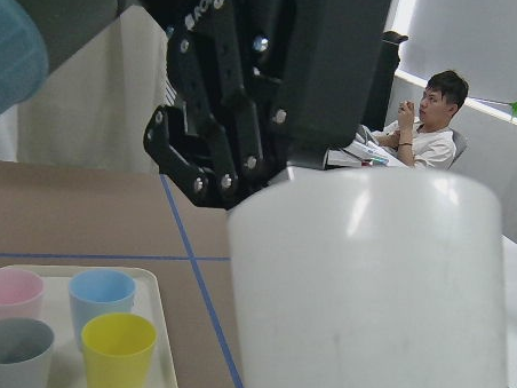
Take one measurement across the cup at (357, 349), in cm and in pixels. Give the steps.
Physical size: about 6.9 cm
Edge pixels: (241, 354), (505, 344)
Apparent size = sqrt((505 - 241)^2 + (354 - 344)^2) = 264 px
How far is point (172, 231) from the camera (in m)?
0.981
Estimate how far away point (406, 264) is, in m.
0.122
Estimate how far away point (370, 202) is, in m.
0.123
